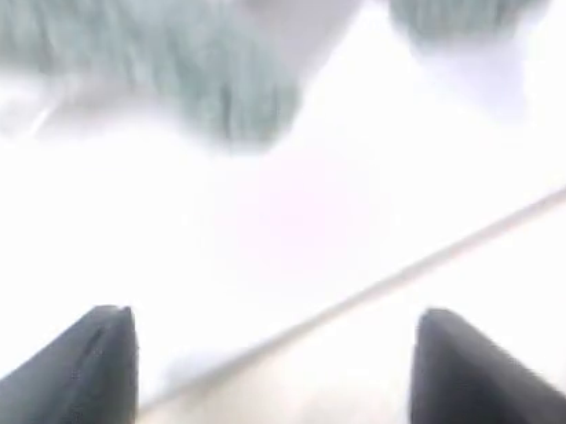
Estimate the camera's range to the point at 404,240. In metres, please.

about 0.144 m

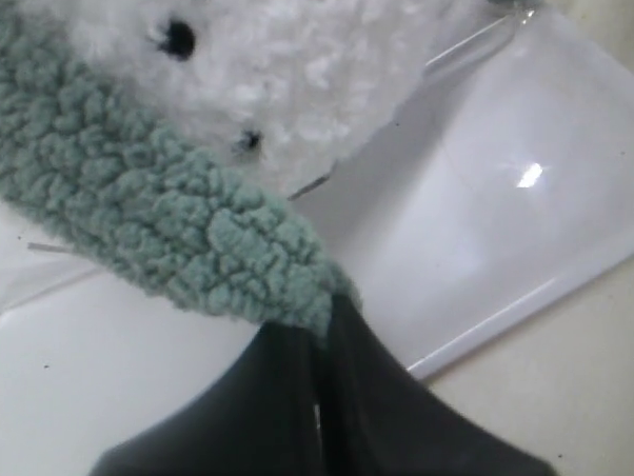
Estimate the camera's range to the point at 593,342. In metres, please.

about 0.140 m

